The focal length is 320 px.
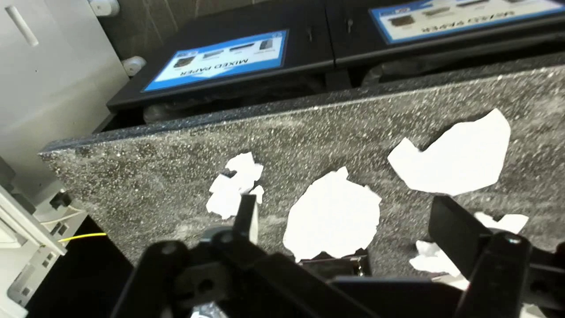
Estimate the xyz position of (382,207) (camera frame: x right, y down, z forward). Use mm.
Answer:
(161, 76, 526)

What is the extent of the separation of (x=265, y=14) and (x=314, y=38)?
1.091 ft

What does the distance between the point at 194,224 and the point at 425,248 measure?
40.8 cm

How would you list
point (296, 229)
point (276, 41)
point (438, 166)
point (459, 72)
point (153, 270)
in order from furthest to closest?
1. point (276, 41)
2. point (296, 229)
3. point (438, 166)
4. point (459, 72)
5. point (153, 270)

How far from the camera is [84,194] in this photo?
54.4 centimetres

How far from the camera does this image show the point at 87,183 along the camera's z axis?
0.528m

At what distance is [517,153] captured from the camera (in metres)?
0.446

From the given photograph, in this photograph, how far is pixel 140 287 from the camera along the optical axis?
88 mm

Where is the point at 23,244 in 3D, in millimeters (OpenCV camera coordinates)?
(-549, 177, 683)

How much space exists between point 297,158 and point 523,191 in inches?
13.51

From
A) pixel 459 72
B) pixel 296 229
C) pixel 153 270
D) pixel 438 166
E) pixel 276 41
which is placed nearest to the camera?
pixel 153 270

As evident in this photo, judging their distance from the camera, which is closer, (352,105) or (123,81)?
(352,105)

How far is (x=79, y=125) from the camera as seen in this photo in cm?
101.5

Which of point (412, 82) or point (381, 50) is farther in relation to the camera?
point (381, 50)

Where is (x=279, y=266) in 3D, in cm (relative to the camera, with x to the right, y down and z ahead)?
(-0.1, 3.0, 9.2)

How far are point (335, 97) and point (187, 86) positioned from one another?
1.051ft

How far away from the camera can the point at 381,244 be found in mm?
585

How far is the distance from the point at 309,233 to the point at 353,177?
0.375ft

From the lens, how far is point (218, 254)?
10.7 centimetres

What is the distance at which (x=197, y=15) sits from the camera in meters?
1.156

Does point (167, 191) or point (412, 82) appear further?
point (167, 191)

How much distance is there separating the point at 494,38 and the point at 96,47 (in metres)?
1.189

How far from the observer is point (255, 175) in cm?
49.7
